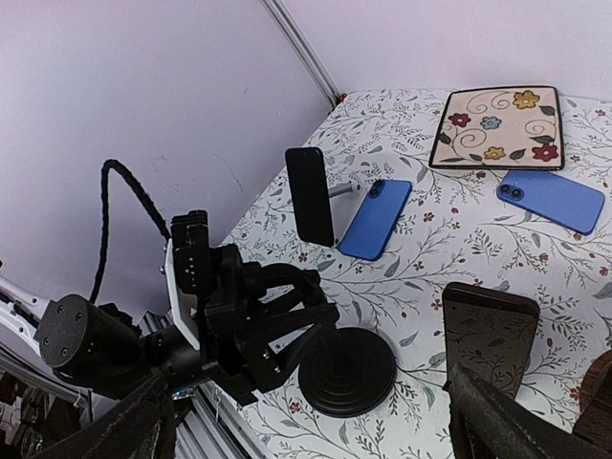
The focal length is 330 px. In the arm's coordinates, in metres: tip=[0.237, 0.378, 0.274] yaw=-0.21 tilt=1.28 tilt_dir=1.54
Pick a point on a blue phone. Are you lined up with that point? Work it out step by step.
Blue phone: pixel (556, 198)
Spot straight below the gripper: (448, 441)
Gap right in the picture ≈ 0.217 m
Gap up in the picture ≈ 0.227 m
Picture right, in the arm's axes = (cos(yaw), sin(yaw)) = (cos(-0.21), sin(-0.21)) = (0.978, -0.208)
Picture up, in the arm's axes = (-sin(yaw), cos(yaw)) = (0.208, 0.978)
Move = gap right · picture right + gap up · picture up = 0.217 · (0.978, -0.208) + 0.227 · (0.208, 0.978) = (0.259, 0.177) m
New position = tip + move = (0.237, 0.378) + (0.259, 0.177) = (0.496, 0.555) m
Distance to move = √(0.259² + 0.177²) = 0.314 m
Lined up (within 0.02 m)? 0.314 ≥ 0.02, so no
